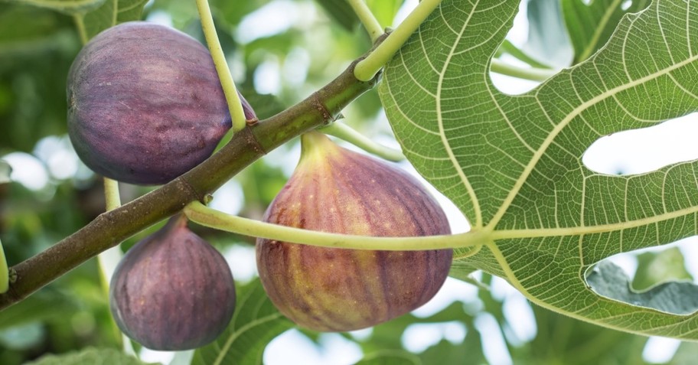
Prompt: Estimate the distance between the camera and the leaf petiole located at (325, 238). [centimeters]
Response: 29.6 centimeters from the camera.

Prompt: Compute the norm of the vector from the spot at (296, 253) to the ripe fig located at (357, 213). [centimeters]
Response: roughly 2.0 centimeters

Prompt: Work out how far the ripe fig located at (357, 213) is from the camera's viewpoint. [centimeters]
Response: Around 30.8 centimeters.

